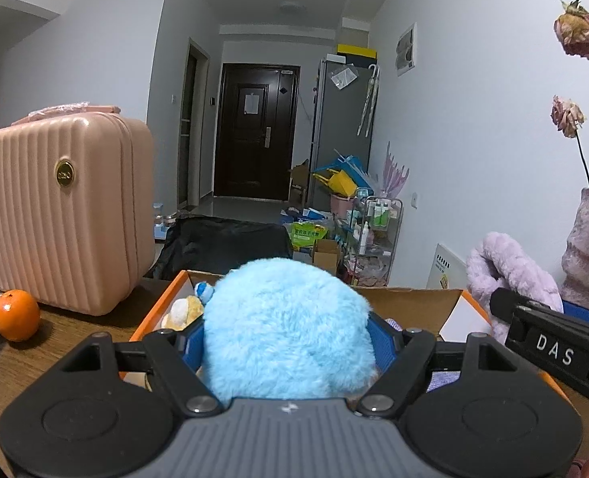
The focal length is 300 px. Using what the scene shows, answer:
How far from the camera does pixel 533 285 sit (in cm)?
13.2

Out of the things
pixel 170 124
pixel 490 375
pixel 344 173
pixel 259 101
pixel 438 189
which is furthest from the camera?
pixel 259 101

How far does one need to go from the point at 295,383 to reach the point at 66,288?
31.1 cm

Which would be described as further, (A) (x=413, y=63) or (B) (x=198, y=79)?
(B) (x=198, y=79)

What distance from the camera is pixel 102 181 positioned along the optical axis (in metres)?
0.250

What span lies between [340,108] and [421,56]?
1.174 m

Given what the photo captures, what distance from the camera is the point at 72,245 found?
0.253 metres

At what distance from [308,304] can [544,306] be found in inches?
4.96

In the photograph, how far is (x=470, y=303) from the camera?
298 millimetres

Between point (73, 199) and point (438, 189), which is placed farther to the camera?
point (438, 189)

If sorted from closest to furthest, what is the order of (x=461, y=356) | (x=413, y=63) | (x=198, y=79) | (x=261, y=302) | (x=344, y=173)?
(x=461, y=356)
(x=261, y=302)
(x=413, y=63)
(x=344, y=173)
(x=198, y=79)

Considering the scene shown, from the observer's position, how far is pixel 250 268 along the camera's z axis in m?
0.143

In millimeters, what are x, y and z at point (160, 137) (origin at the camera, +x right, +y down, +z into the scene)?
(-1270, -970, 2550)

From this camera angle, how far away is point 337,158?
272.4cm

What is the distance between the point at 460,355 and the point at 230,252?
1.064 meters

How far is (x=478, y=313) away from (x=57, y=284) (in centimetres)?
48.2

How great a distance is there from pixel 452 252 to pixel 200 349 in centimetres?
128.7

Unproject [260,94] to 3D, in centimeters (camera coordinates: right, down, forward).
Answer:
(-50.4, -218.2, 415.8)

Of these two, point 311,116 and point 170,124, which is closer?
point 170,124

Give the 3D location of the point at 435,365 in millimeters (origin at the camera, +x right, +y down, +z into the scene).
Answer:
(49, 43, 89)

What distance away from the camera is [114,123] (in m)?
0.258

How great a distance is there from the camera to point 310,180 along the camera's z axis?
280.6 centimetres

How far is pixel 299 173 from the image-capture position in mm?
4189
